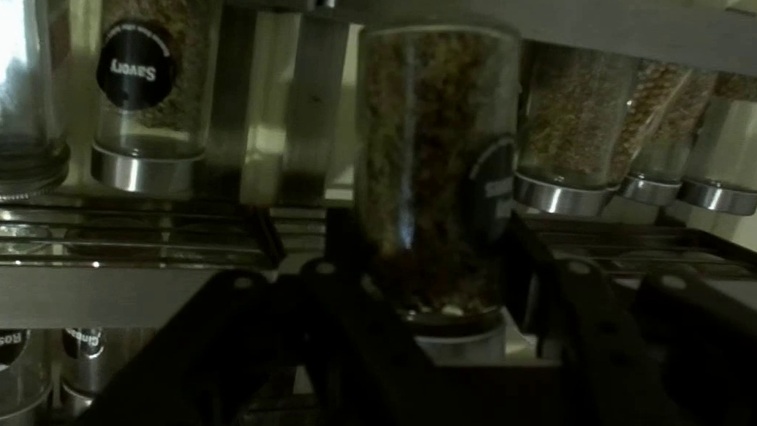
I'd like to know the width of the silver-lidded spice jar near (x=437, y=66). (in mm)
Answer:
42
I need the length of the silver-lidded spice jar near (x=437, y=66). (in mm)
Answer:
81
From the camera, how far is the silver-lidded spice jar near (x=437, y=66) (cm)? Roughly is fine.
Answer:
13
